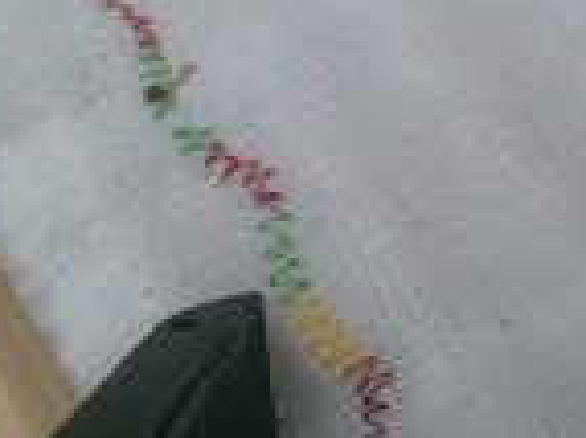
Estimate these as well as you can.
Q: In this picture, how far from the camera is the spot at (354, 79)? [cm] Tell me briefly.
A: Close to 10.8 centimeters.
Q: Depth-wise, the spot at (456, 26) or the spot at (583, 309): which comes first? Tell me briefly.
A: That would be the spot at (583, 309).
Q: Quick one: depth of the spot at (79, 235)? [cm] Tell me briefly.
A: Around 10.4 centimeters.
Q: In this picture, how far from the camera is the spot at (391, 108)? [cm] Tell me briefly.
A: Its depth is about 10.5 centimeters.
